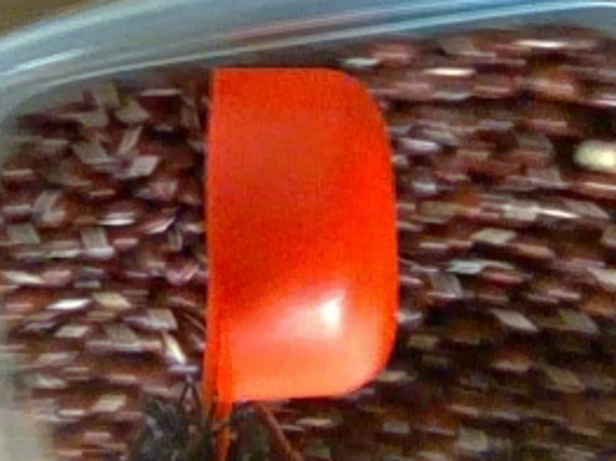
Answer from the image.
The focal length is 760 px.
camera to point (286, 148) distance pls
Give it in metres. 0.109 metres
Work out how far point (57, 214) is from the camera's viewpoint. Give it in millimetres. 144 millimetres
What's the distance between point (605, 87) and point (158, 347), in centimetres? 9.8 centimetres
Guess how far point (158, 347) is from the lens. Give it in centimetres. 15.1 centimetres
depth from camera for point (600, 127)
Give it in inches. 5.8 inches
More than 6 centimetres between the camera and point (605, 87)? yes
